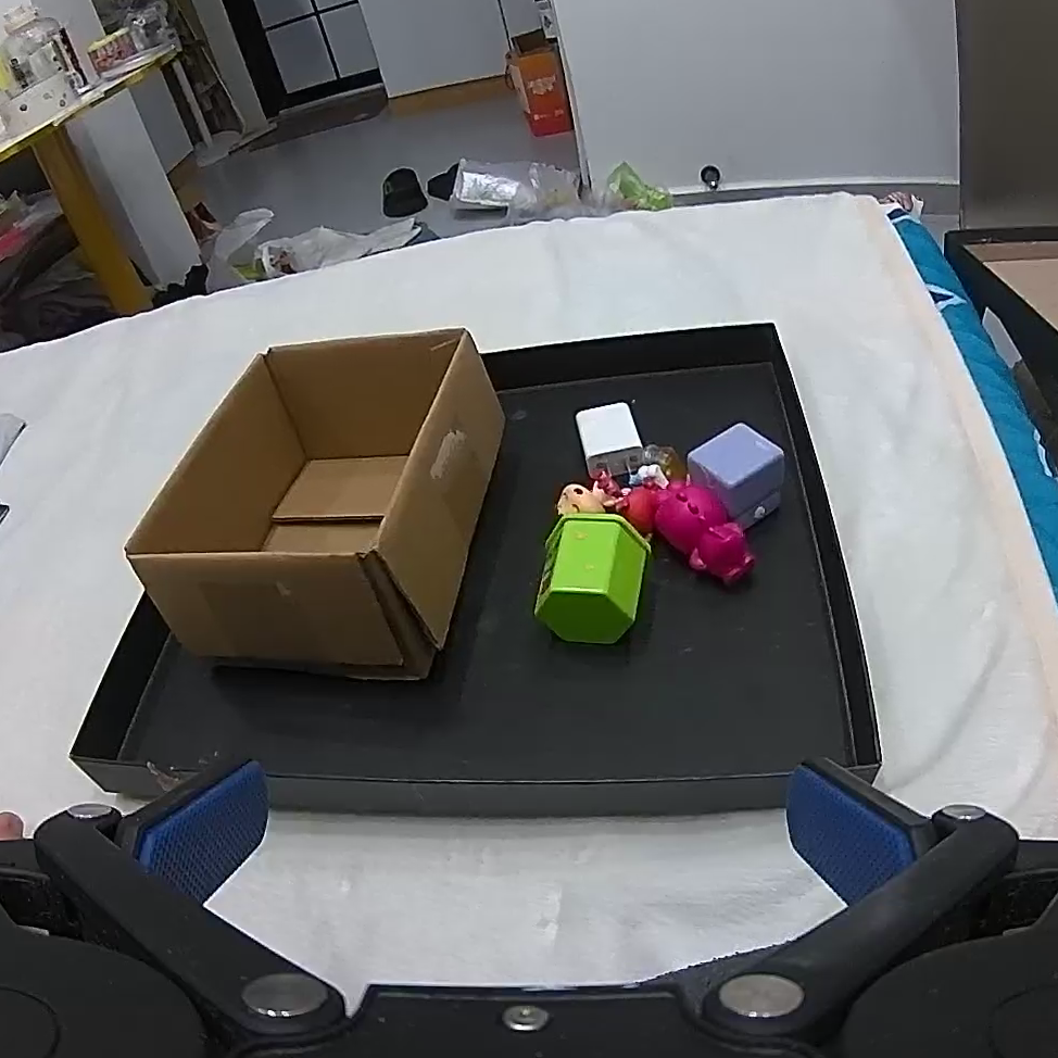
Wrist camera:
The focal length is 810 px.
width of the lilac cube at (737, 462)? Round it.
approx. 6 cm
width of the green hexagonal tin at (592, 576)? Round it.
approx. 5 cm
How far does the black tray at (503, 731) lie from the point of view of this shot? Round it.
approx. 40 cm
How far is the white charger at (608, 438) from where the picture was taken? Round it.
approx. 51 cm
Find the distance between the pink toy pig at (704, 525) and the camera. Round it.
approx. 42 cm
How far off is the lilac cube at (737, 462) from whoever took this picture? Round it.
approx. 43 cm
